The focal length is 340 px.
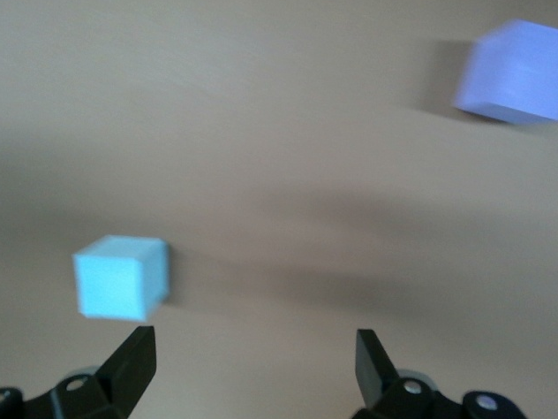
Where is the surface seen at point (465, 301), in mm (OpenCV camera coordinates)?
(199, 98, 359)

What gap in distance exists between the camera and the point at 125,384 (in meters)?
0.121

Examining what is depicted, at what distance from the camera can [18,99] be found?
0.342 meters

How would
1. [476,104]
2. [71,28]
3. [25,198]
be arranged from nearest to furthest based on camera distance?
[476,104] < [71,28] < [25,198]

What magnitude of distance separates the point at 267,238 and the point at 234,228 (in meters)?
0.036

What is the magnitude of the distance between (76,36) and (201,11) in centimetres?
12.5

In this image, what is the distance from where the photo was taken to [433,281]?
357 mm

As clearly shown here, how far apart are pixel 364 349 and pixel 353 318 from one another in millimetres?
254

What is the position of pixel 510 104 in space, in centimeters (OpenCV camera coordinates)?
(18.0, -8.2, 26.2)

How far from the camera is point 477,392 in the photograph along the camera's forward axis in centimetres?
10.0

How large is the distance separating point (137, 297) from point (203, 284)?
3.15 inches

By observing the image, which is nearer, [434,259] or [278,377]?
[434,259]

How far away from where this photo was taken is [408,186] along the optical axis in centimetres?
33.8

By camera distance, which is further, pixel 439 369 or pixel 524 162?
pixel 439 369

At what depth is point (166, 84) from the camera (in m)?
0.331

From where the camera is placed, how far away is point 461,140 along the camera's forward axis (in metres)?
0.326

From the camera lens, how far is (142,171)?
350 mm
